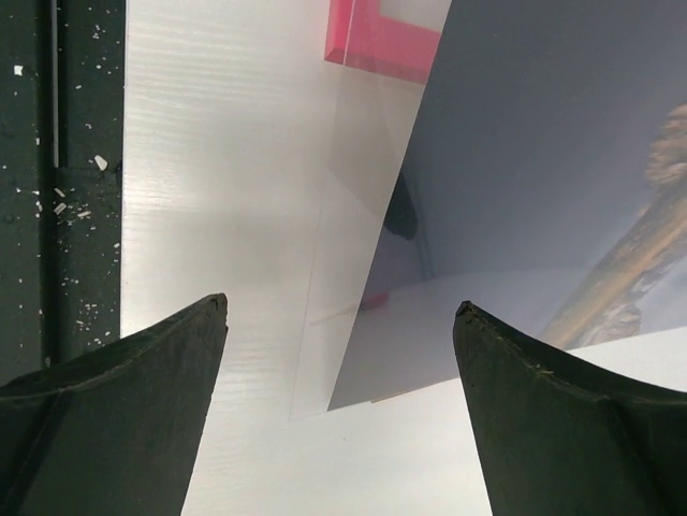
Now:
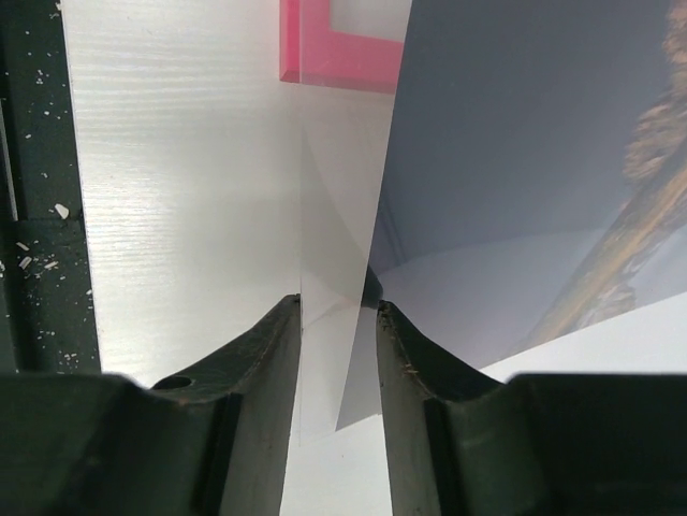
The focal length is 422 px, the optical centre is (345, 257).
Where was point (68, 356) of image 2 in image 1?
[88, 306]
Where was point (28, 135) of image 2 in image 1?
[78, 86]
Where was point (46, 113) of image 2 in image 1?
[98, 67]
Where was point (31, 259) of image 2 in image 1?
[66, 206]
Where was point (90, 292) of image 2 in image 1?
[118, 247]
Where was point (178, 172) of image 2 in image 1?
[217, 137]
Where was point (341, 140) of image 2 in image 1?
[378, 124]
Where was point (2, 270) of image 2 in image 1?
[39, 210]
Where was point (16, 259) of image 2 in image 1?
[52, 204]
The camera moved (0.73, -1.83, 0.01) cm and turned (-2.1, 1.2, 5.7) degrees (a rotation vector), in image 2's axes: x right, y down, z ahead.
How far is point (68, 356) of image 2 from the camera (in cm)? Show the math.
Match in image 1: (88, 306)
Lens distortion: small
With the camera's turn undone = (88, 306) rotated by (2.1, -1.2, -5.7) degrees = (82, 317)
Disparity in y = 317 − 356 = -39 px
Pixels from centre = 317 − 257 = 60 px
Depth = (focal length × move down − pixels from centre × move ahead) / disparity = (422 × (-1.83) − 60 × 0.01) / (-39) = (-772.26 − 0.6) / (-39) = -772.86 / (-39) = 19.8 cm
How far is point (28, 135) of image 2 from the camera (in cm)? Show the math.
Match in image 1: (78, 86)
Lens distortion: small
With the camera's turn undone = (78, 86) rotated by (2.1, -1.2, -5.7) degrees = (44, 94)
Disparity in y = 94 − 135 = -41 px
Pixels from centre = 94 − 257 = -163 px
Depth = (focal length × move down − pixels from centre × move ahead) / disparity = (422 × (-1.83) − (-163) × 0.01) / (-41) = (-772.26 − (-1.63)) / (-41) = -770.63 / (-41) = 18.8 cm
